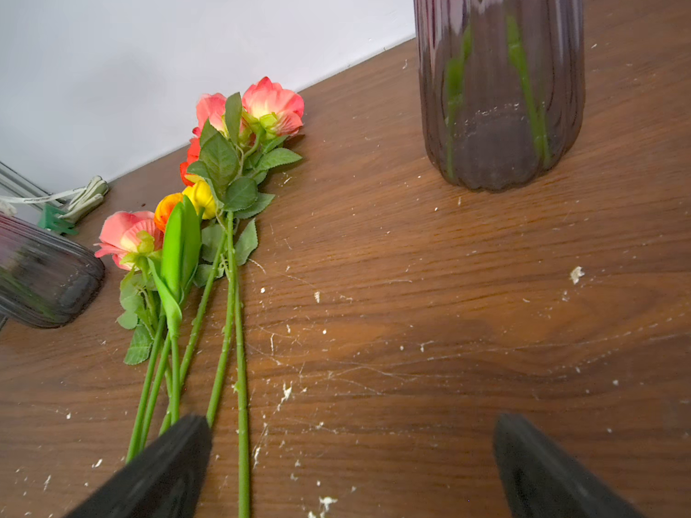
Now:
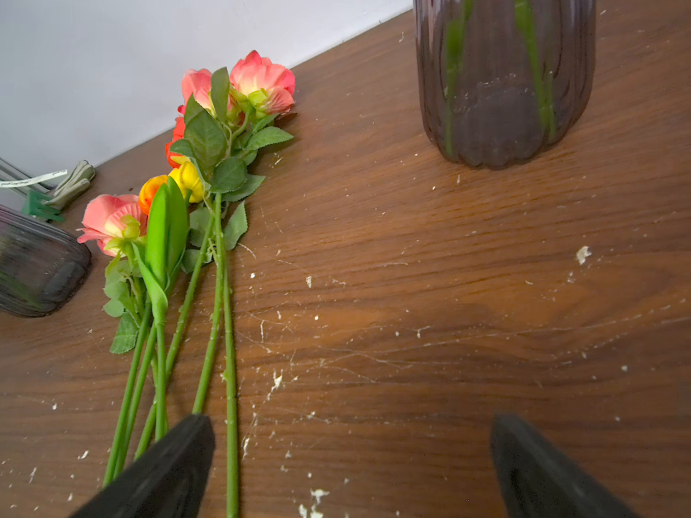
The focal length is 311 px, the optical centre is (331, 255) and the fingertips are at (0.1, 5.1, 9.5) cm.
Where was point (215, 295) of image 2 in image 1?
[227, 309]
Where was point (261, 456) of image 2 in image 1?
[271, 465]
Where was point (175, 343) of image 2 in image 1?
[188, 355]
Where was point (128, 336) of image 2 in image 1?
[142, 347]
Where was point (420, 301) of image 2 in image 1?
[423, 317]
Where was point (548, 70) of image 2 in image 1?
[541, 101]
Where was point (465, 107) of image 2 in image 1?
[465, 133]
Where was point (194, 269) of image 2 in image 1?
[206, 283]
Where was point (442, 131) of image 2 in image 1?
[443, 156]
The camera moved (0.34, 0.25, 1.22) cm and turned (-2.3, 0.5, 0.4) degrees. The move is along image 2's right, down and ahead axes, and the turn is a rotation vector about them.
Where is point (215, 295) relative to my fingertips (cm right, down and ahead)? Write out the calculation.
Same point in image 1: (227, 309)
Lens distortion: small, but non-square pixels can throw off triangulation
Depth by eye ≈ 25.6 cm
Right of the camera ≈ -9.6 cm
Down from the camera ≈ 3.1 cm
From the fingertips = (right, down, depth) - fingertips = (-9.6, 3.1, 25.6) - (0.1, 5.1, 9.5) = (-9.7, -2.0, 16.1) cm
Between the fingers? no
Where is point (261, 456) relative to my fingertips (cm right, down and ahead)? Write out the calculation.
Same point in image 1: (271, 465)
Lens distortion: small
Corrected for the turn = (271, 465) rotated by (2.3, -0.5, -0.4) degrees = (271, 448)
Shift in x = 271 - 261 = 10 px
Pixels from centre = 271 - 331 = -60 px
Depth = (focal length * move right - pixels from centre * move ahead) / shift = (311 * 0.34 - (-60) * 1.22) / 10 = (105.74 - (-73.2)) / 10 = 178.94 / 10 = 17.9 cm
Right of the camera ≈ -4.1 cm
Down from the camera ≈ 10.9 cm
From the fingertips = (right, down, depth) - fingertips = (-4.1, 10.9, 17.9) - (0.1, 5.1, 9.5) = (-4.2, 5.8, 8.4) cm
Between the fingers? no
